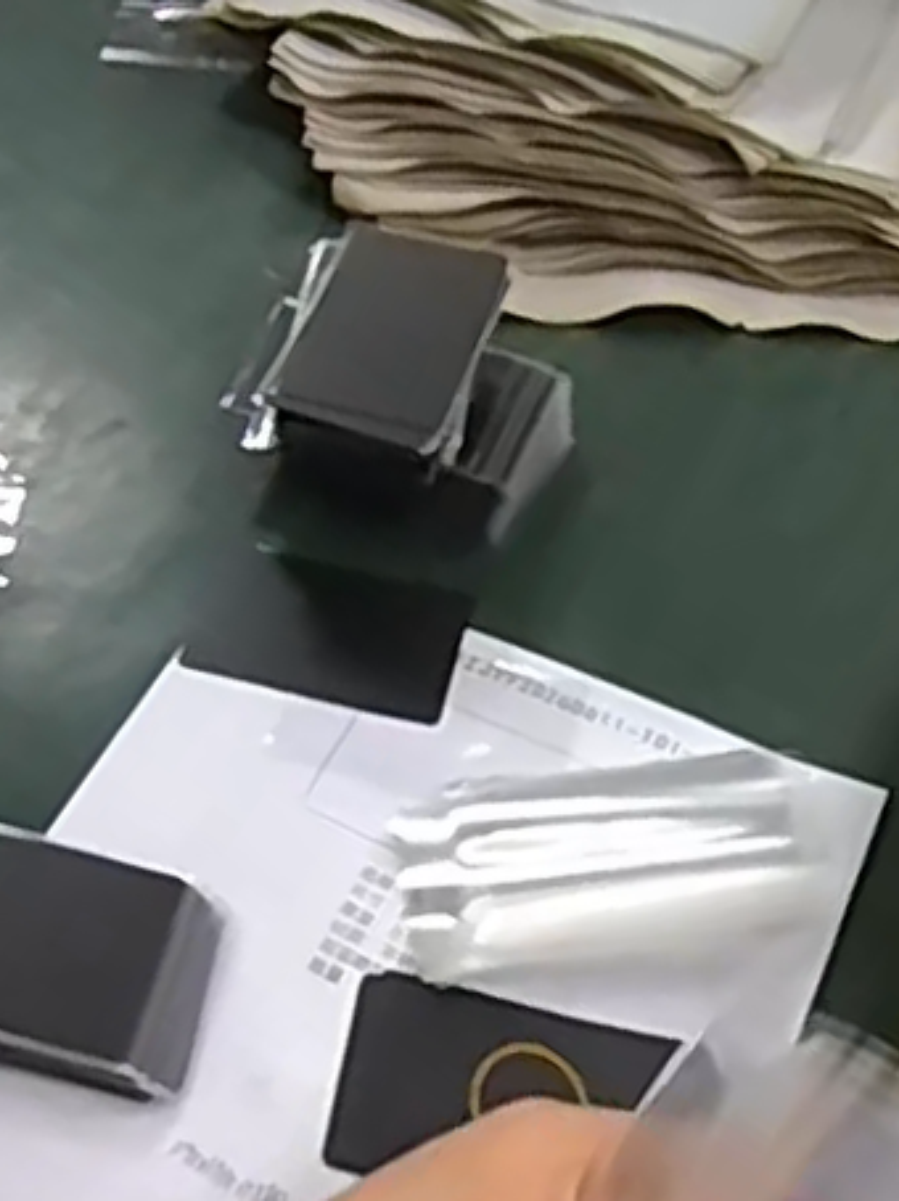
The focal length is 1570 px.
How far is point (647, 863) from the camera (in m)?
0.442
